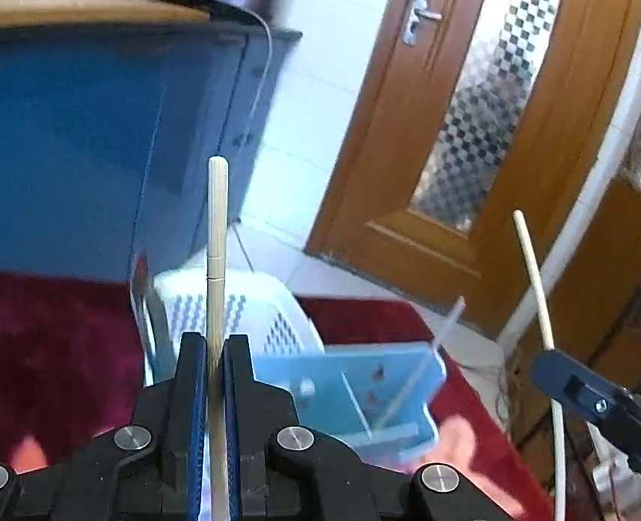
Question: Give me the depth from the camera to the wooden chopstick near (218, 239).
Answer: About 0.119m

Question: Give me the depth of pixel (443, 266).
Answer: About 1.711m

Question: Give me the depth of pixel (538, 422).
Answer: About 0.647m

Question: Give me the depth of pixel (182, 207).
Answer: About 1.231m

